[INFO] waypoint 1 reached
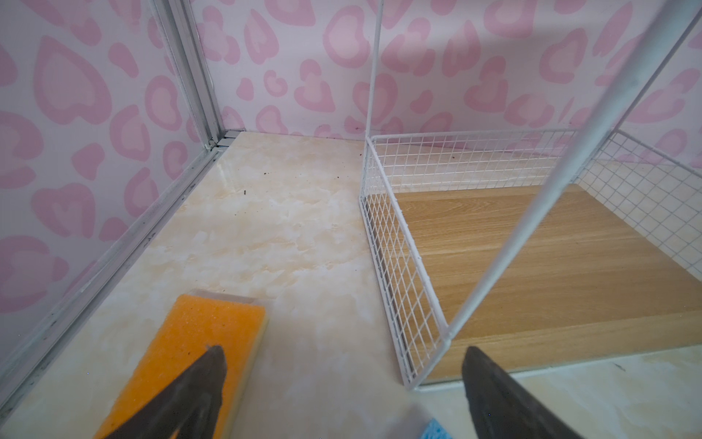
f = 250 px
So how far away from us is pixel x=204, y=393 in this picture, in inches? approx. 3.1 inches
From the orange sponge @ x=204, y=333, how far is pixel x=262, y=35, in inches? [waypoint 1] approx. 15.3 inches
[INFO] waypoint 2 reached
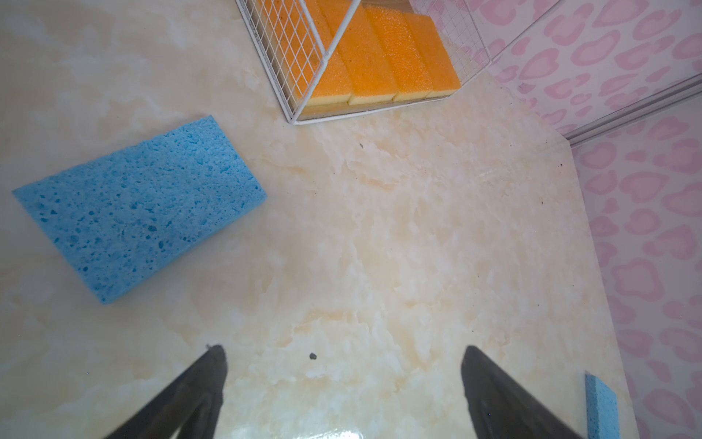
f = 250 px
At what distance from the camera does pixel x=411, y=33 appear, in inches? approx. 13.8 inches
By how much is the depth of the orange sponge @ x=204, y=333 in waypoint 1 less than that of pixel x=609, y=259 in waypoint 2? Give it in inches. 18.2 inches
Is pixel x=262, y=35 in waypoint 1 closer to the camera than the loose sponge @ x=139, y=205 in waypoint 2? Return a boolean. false
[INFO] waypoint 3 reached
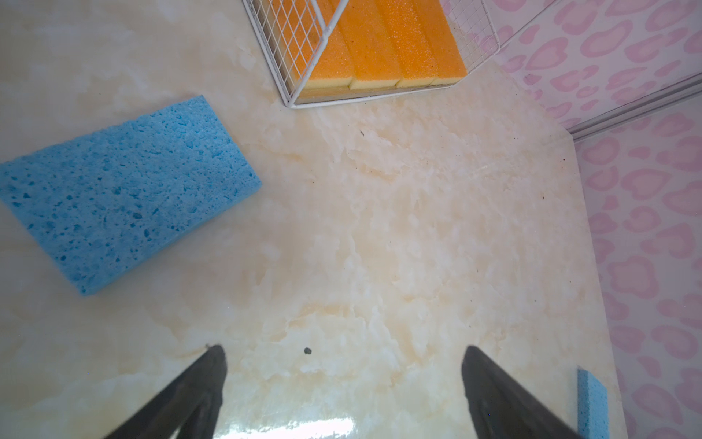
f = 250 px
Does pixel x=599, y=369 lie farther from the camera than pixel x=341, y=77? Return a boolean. true
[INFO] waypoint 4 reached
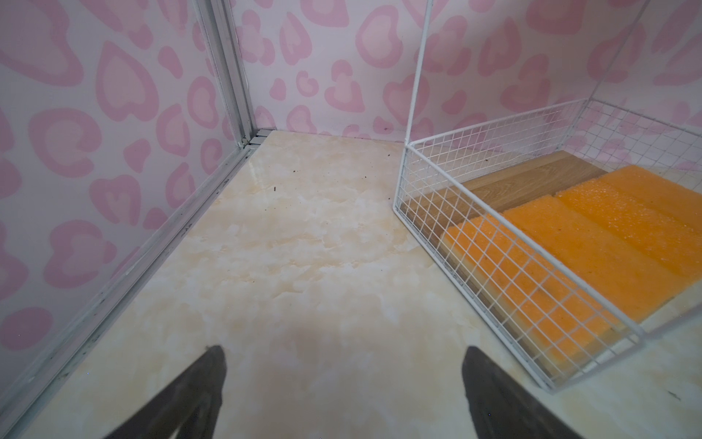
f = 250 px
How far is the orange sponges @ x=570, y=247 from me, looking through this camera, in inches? approx. 8.7 inches
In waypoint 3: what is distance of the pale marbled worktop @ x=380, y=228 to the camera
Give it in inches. approx. 10.6 inches
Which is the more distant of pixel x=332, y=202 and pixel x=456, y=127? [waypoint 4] pixel x=456, y=127
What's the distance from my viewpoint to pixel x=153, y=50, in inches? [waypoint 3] approx. 7.2 inches
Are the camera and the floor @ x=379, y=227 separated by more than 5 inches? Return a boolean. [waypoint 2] true
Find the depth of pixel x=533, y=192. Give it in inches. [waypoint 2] approx. 20.4 inches
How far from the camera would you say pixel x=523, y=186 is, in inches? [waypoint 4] approx. 12.4 inches
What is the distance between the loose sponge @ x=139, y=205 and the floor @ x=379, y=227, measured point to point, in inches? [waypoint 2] approx. 8.3 inches
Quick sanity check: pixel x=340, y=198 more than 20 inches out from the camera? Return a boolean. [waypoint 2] false
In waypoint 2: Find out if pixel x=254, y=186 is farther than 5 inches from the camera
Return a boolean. true
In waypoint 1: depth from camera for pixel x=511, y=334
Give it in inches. approx. 7.6 inches
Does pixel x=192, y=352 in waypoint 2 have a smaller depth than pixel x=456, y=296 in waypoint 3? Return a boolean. true
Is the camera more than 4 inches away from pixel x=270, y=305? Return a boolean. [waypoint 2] true
